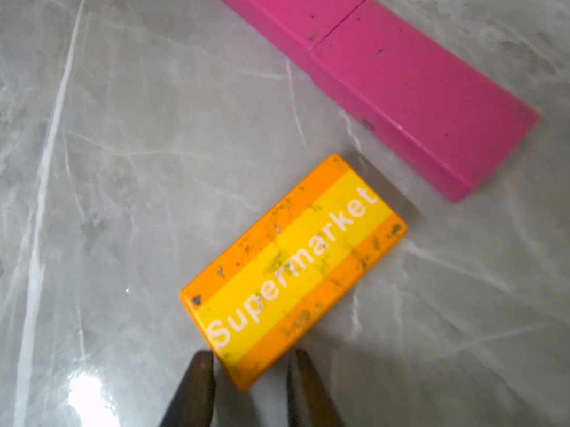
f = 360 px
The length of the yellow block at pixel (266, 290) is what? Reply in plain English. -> I'd say 5.6 centimeters.
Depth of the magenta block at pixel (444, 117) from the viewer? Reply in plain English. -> Close to 10.1 centimeters.
